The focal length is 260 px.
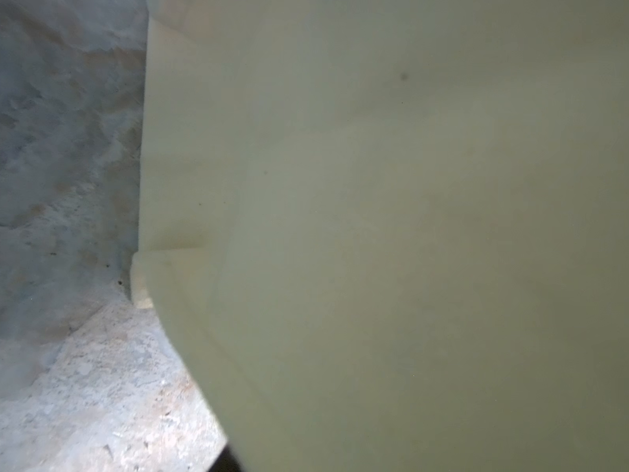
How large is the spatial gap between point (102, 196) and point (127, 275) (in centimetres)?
3.6

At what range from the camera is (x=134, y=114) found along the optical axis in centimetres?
13.3

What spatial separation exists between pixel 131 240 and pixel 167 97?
68mm

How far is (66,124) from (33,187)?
0.028 metres

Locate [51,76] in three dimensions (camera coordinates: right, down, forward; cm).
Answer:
(-10.9, -6.2, 11.8)

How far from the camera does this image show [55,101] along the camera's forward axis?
118 mm

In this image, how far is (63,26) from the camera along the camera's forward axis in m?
0.120

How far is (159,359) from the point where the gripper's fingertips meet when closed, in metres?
0.095

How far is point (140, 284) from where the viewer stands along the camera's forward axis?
0.134m

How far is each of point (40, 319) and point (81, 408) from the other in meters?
0.041

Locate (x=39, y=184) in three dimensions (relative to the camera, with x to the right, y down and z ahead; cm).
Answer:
(-11.2, -2.0, 11.5)

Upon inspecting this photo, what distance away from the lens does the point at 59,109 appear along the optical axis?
0.119 m

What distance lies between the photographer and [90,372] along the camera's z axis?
0.123m

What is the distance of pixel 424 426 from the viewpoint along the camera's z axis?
11.0 cm

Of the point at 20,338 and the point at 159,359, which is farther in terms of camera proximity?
the point at 159,359

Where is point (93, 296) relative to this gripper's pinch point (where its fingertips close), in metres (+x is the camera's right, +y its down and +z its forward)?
(-0.104, -0.027, 0.030)

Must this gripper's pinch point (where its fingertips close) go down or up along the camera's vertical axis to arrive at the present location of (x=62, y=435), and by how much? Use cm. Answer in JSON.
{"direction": "down", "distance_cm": 2.8}

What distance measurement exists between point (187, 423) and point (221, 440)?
2.4 cm

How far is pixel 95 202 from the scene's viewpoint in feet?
0.410

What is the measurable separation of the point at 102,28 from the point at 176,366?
0.507ft

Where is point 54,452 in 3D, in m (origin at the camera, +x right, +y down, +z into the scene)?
(-0.109, 0.086, 0.116)

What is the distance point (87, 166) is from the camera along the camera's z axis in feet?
0.407
